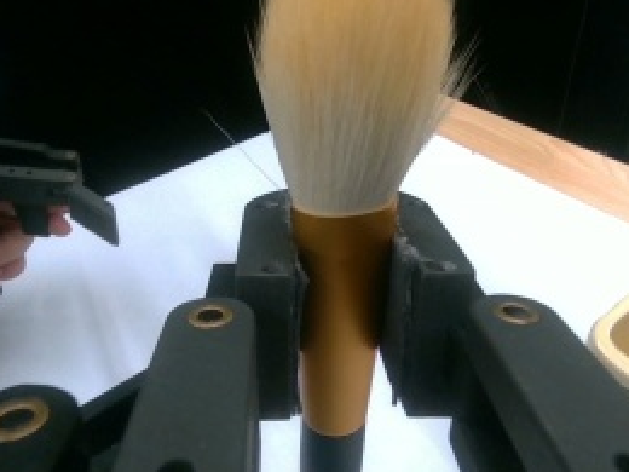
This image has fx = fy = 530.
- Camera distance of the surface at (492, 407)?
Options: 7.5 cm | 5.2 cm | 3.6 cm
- 7.5 cm
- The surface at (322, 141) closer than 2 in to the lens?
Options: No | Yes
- No
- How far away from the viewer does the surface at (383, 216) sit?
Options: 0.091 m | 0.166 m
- 0.091 m
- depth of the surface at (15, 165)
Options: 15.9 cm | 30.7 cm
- 30.7 cm
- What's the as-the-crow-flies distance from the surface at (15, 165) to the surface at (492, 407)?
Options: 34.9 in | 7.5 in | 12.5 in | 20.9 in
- 12.5 in
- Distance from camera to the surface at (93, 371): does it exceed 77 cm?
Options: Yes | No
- No
